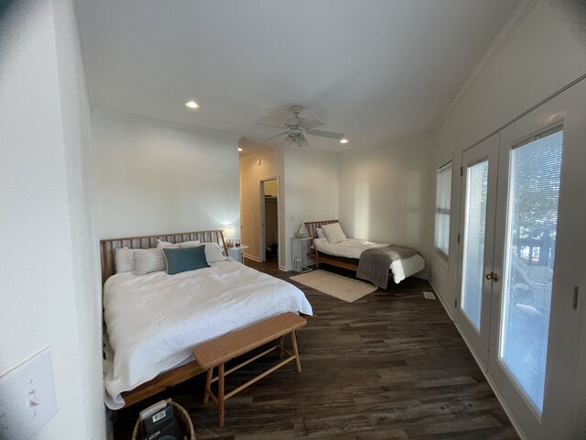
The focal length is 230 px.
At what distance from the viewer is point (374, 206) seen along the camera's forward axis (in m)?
5.37

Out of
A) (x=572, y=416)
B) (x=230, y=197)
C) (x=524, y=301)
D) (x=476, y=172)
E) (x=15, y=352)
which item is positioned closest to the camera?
(x=15, y=352)

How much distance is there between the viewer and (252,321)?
6.89 ft

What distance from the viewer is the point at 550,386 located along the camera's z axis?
1.25 m

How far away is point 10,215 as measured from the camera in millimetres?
368

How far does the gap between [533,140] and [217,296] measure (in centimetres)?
269

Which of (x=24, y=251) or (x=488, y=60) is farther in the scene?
(x=488, y=60)

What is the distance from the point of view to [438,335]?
2623 millimetres

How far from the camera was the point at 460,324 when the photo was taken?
2.67m

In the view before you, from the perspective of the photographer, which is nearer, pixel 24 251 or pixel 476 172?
pixel 24 251

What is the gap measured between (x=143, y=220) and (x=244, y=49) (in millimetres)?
2839

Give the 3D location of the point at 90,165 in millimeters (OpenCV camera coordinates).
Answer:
(-1683, -452, 1909)

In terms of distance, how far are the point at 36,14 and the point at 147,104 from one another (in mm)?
3195

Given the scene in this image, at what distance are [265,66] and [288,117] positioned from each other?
1247 mm

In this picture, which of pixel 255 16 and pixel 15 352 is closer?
pixel 15 352

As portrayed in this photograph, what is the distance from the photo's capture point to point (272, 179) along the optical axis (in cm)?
546

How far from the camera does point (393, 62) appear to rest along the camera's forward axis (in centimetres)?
215

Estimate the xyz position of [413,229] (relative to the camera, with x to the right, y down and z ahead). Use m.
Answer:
(2.47, 0.20, 4.71)

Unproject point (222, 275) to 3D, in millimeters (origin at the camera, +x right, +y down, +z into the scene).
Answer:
(-879, 686, 2848)

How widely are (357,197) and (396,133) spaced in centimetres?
175

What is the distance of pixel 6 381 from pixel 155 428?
141cm

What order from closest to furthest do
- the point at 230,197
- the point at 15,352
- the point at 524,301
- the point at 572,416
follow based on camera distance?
the point at 15,352
the point at 572,416
the point at 524,301
the point at 230,197

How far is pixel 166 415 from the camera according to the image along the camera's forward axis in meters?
1.38
